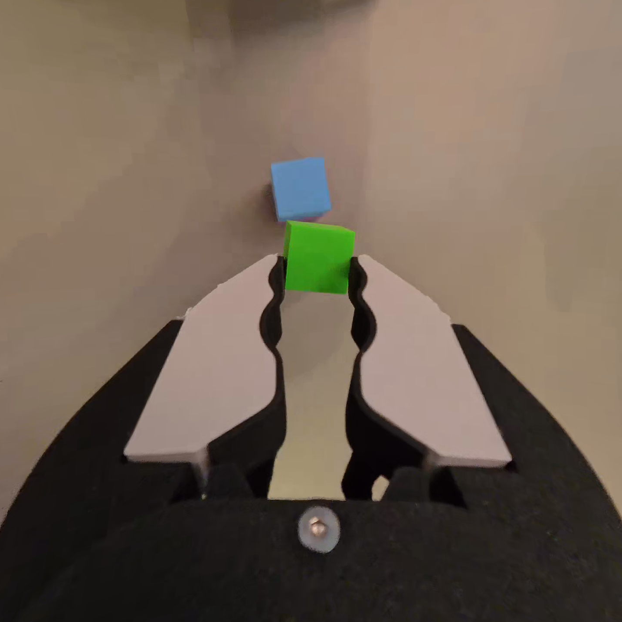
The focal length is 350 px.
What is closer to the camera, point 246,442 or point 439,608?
point 439,608

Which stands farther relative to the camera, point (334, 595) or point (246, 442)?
point (246, 442)

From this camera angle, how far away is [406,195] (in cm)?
21.5

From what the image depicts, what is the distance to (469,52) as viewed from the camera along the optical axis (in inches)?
7.99

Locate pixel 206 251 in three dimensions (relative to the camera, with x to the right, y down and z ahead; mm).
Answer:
(-62, -37, 205)

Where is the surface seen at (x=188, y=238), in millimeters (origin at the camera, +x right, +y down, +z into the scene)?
(-72, -44, 203)

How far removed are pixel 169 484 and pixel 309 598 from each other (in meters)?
0.03

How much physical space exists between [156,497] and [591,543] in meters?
0.07

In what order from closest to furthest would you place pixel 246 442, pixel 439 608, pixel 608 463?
pixel 439 608, pixel 246 442, pixel 608 463

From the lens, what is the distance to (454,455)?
0.211 feet

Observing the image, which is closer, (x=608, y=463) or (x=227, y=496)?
(x=227, y=496)

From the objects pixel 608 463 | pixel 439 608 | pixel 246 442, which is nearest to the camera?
pixel 439 608

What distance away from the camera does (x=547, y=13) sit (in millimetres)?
204

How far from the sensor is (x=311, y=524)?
5.3 centimetres

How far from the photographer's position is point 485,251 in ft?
0.75

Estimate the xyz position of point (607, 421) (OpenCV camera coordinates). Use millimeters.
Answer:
(222, 81, 265)

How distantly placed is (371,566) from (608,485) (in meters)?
0.33

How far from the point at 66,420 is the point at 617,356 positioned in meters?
0.37

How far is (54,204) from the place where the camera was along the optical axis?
19.0cm

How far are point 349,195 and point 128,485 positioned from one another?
0.19m

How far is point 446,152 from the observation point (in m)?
0.21

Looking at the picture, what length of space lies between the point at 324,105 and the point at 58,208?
0.527 ft

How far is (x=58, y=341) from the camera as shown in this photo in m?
0.20
